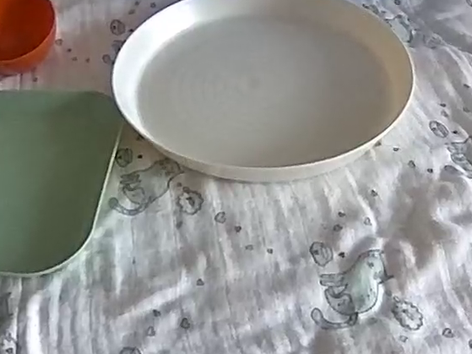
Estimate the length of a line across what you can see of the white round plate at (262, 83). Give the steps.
True size ≈ 19.2 cm
Edges: (111, 83), (415, 83)
Apparent size = 415 − 111 = 304 px
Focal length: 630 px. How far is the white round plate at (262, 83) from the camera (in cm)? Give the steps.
Distance = focal length × true size ÷ apparent size = 630 × 19.2 ÷ 304 = 39.8 cm
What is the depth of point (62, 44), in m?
0.445
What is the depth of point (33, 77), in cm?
42.2
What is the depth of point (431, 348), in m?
0.275
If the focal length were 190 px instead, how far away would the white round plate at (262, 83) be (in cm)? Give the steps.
Distance = focal length × true size ÷ apparent size = 190 × 19.2 ÷ 304 = 12.0 cm
